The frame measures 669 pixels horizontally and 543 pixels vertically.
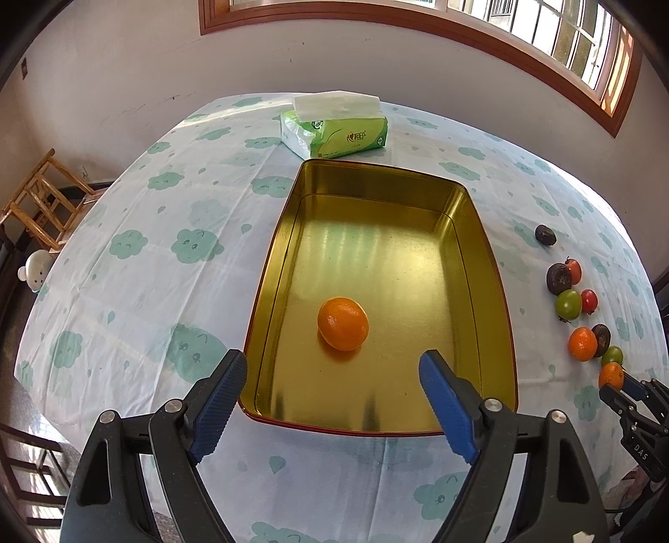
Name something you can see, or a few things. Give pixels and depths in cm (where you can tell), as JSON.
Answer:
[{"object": "wooden chair", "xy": [42, 200]}, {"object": "green tissue pack", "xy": [334, 129], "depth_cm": 29.2}]

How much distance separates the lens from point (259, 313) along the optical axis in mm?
159

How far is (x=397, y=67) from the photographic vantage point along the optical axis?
55.0cm

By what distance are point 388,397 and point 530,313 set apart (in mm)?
185

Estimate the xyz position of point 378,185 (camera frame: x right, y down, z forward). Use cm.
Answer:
(5.0, -10.7, 26.1)

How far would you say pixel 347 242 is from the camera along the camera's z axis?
0.25m

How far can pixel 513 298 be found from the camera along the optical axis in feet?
0.74

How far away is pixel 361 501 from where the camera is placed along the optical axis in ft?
0.43

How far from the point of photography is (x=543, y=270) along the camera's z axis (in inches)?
9.80

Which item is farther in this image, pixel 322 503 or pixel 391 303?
pixel 391 303

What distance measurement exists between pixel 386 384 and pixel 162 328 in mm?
194

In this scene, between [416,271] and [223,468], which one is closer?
[223,468]

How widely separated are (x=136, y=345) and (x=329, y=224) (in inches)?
8.82

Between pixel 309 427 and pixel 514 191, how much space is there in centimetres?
45.7

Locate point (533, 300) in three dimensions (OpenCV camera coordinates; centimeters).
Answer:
(22.6, 1.9, 22.5)

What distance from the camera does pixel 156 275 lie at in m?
0.22

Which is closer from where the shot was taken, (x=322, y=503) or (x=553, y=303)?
(x=322, y=503)

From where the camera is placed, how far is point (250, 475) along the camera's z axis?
0.14 metres
